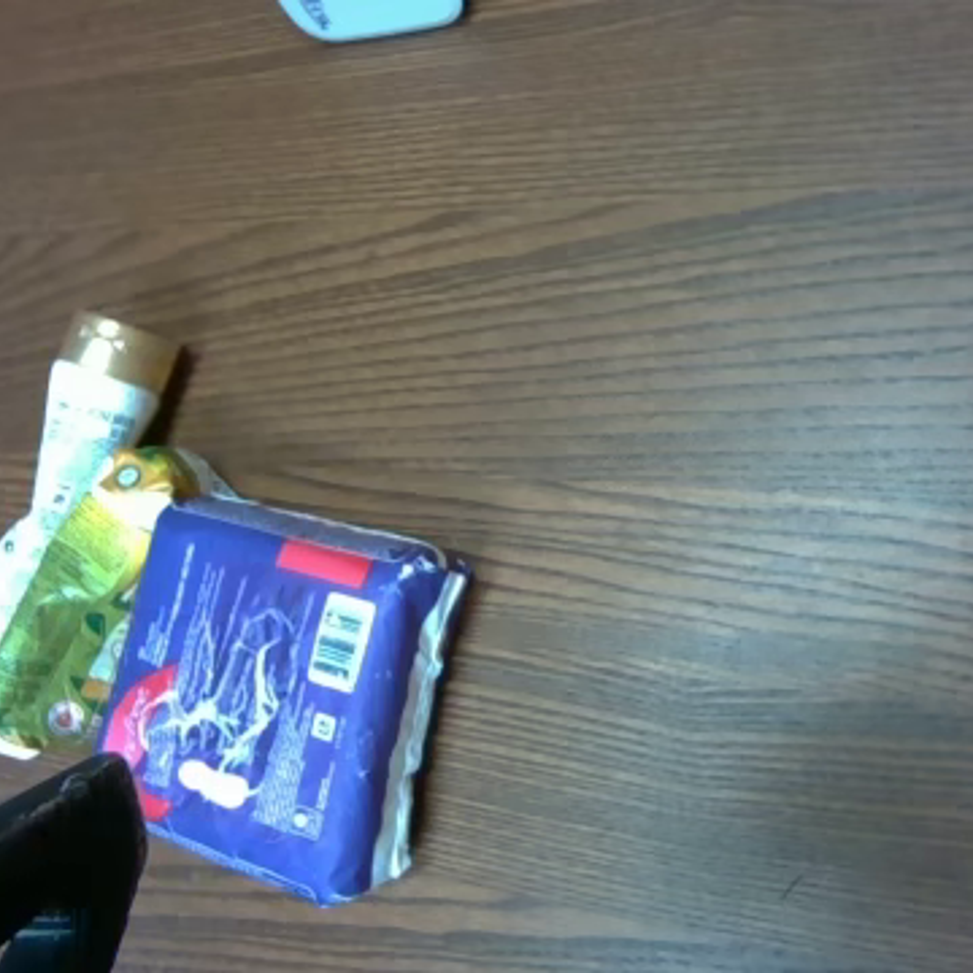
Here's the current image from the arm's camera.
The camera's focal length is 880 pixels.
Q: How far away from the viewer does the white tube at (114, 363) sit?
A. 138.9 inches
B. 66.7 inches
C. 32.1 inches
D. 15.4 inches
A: D. 15.4 inches
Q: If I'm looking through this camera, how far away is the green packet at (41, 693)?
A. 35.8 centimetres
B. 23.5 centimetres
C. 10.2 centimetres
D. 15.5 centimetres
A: A. 35.8 centimetres
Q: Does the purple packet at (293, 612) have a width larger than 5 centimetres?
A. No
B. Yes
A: B. Yes
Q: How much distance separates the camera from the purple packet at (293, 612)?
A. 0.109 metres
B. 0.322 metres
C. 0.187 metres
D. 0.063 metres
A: B. 0.322 metres
